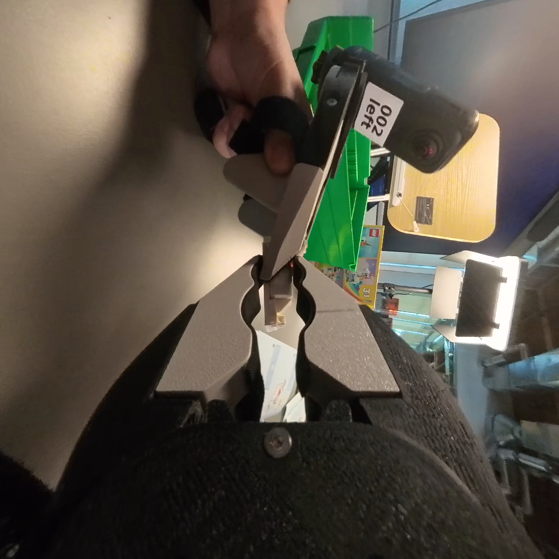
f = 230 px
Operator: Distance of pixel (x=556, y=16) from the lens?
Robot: Roughly 889 millimeters.
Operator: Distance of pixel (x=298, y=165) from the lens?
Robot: Roughly 123 millimeters.
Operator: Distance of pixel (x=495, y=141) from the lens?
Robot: Roughly 576 millimeters.
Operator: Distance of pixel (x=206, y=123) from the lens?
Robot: Roughly 187 millimeters.
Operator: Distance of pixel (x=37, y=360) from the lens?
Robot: Roughly 112 millimeters.
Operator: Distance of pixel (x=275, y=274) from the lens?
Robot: Roughly 130 millimeters.
